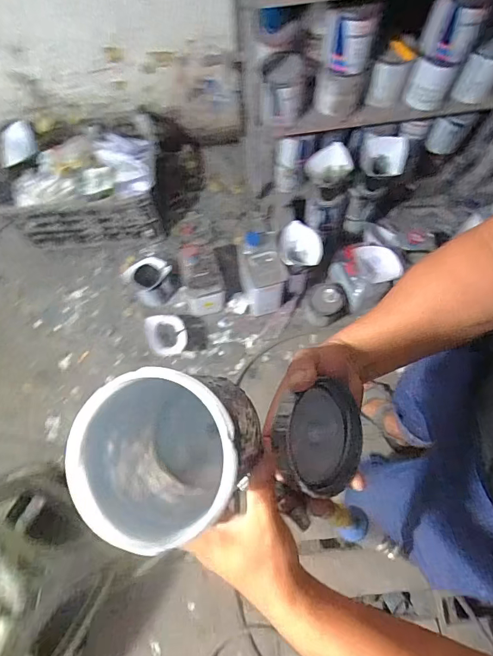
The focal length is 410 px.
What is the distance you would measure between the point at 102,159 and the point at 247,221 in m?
0.523

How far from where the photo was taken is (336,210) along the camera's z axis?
1269mm

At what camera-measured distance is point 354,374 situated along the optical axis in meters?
0.403

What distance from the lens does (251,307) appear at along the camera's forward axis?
142.0cm

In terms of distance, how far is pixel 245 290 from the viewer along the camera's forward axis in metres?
1.438

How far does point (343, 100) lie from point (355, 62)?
0.359 feet

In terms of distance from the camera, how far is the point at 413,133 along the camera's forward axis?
1.199 meters

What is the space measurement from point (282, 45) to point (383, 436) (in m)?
1.122

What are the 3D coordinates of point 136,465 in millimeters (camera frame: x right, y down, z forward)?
(-77, 96, 294)

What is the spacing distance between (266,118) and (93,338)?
0.895 metres

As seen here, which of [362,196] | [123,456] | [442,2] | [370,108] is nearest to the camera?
[123,456]

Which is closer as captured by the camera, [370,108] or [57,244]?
[370,108]

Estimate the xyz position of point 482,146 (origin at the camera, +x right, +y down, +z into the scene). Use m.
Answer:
(0.734, -0.566, 1.256)

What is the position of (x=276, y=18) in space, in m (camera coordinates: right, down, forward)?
(0.066, -0.690, 0.893)

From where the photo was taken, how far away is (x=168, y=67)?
4.157 feet

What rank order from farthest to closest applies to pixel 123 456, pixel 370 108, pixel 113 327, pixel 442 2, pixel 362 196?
pixel 113 327 > pixel 362 196 > pixel 370 108 > pixel 442 2 > pixel 123 456

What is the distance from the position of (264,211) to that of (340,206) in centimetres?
30.8

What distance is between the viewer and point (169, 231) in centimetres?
151.1

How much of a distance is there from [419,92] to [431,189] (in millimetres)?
517

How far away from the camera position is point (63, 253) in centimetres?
146.4

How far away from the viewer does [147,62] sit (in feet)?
4.069

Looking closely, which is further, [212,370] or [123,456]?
[212,370]

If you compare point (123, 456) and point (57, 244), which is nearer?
point (123, 456)
